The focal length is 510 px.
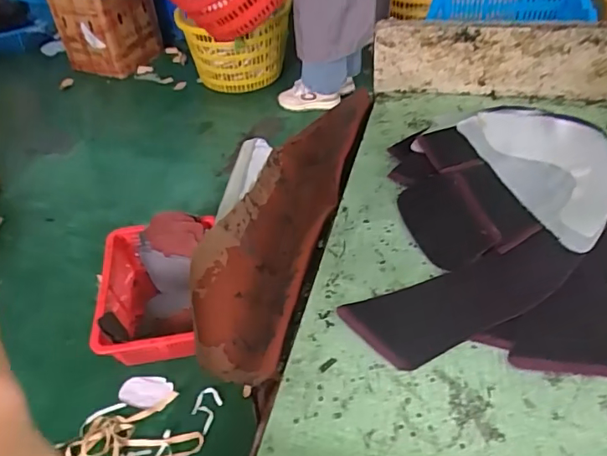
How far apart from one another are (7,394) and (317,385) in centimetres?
15.9

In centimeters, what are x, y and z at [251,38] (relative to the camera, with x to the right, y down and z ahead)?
(-20.8, -75.5, 201.0)

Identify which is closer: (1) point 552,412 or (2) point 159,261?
(1) point 552,412

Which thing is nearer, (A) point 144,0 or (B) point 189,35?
(B) point 189,35

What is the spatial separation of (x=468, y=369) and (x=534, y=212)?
0.13m

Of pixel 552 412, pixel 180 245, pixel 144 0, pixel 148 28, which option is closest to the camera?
pixel 552 412

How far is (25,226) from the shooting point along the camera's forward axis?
1.60 m

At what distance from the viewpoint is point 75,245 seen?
1.54 metres

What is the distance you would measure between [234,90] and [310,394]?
6.756 feet

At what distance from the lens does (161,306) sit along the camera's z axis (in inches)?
51.62

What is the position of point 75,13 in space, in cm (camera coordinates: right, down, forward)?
(-104.4, -98.0, 228.7)

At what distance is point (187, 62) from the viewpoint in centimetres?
251.1

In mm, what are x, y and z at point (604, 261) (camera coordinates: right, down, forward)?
(189, 21, 325)

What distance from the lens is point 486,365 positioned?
0.30 meters

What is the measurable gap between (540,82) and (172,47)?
241.8 cm

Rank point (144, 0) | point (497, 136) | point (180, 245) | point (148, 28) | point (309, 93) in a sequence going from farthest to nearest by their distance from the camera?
point (148, 28) > point (144, 0) > point (309, 93) > point (180, 245) > point (497, 136)

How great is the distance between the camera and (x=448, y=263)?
354mm

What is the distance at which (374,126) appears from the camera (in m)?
0.51

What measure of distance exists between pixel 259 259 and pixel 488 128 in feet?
0.70

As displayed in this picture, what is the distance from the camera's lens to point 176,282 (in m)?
1.38

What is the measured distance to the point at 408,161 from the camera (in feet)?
1.42

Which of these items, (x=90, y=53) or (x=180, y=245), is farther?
(x=90, y=53)

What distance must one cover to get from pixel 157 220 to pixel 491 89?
1026 mm
